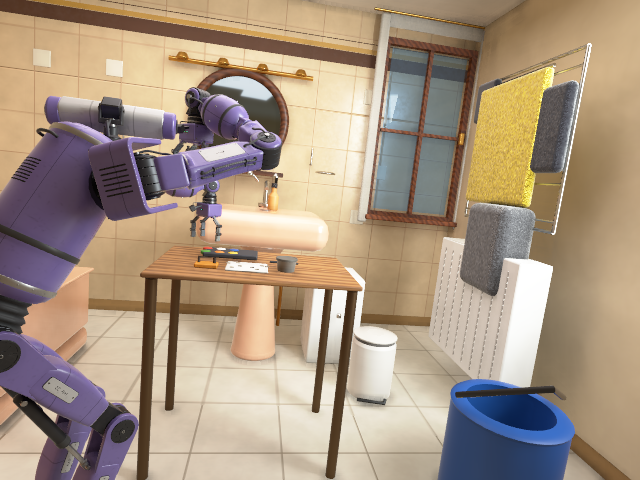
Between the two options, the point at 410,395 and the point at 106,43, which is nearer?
the point at 410,395

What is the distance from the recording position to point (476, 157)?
8.379ft

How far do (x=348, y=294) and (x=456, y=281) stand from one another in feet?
3.894

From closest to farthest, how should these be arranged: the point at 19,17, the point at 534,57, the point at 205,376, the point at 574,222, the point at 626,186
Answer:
1. the point at 626,186
2. the point at 574,222
3. the point at 205,376
4. the point at 534,57
5. the point at 19,17

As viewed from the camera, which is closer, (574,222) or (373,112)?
(574,222)

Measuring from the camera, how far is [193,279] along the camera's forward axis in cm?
146.3

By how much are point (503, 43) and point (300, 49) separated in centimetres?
153.5

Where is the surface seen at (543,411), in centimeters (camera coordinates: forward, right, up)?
(165.3, 91.3, -70.1)

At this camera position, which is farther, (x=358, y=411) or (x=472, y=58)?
(x=472, y=58)

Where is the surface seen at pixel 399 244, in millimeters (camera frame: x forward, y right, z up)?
(3596, 707, -40)

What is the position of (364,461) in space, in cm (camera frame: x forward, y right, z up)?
(183.0, 20.1, -100.2)

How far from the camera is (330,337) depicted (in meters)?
2.734

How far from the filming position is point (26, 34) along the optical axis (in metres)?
2.934

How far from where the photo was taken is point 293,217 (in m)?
2.479

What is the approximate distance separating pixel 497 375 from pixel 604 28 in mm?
1877

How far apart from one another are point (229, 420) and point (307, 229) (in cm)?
112.5

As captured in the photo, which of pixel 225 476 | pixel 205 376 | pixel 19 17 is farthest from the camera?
pixel 19 17

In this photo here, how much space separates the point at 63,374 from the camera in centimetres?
100.3

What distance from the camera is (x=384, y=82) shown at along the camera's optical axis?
3.293 meters

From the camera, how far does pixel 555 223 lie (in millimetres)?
1913

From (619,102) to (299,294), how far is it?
254.1 centimetres

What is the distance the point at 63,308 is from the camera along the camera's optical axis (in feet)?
7.447

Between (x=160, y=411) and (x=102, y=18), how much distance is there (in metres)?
2.788
